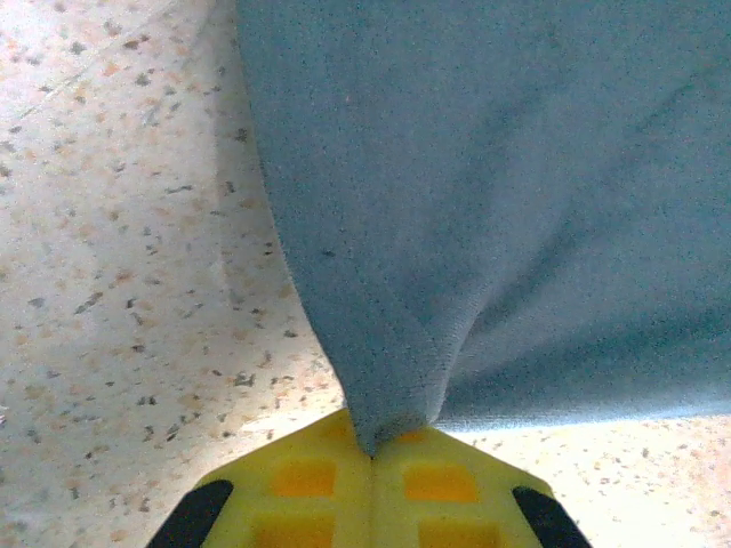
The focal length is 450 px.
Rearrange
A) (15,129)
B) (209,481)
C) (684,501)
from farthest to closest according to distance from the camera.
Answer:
(684,501) > (15,129) > (209,481)

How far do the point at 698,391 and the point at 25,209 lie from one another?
0.790ft

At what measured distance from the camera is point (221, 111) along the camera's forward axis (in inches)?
4.47

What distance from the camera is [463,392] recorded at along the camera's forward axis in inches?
5.84

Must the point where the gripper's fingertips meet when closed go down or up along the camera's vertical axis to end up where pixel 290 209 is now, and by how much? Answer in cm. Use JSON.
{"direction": "up", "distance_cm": 5.2}

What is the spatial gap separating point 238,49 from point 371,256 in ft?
0.220

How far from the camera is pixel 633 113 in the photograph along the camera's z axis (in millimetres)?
180

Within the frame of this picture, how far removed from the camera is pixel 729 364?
7.17 inches

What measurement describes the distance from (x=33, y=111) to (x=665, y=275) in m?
0.223

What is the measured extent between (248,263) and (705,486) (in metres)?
0.245

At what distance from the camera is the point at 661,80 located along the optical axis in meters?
0.184

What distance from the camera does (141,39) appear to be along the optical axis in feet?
0.344

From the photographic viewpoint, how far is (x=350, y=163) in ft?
0.438

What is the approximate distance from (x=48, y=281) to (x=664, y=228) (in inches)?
8.58

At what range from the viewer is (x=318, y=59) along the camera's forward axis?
126 millimetres

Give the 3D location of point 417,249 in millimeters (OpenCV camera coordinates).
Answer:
(17, -8, 147)

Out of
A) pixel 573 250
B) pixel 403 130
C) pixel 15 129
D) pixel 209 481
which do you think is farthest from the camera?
pixel 573 250

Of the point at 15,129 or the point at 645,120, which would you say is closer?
the point at 15,129

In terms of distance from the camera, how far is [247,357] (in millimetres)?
120

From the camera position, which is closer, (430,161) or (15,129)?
(15,129)

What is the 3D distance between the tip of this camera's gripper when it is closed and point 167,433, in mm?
56

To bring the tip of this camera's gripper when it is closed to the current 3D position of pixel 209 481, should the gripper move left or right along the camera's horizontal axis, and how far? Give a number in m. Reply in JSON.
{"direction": "left", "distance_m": 0.024}

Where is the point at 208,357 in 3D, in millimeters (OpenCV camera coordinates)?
(-41, 22, 115)

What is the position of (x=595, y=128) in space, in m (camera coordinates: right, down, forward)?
(0.091, -0.057, 0.174)

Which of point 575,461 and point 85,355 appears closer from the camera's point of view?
point 85,355

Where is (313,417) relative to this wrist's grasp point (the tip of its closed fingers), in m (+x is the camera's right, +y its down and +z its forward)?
(-0.016, 0.007, 0.036)

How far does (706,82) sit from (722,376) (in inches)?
4.96
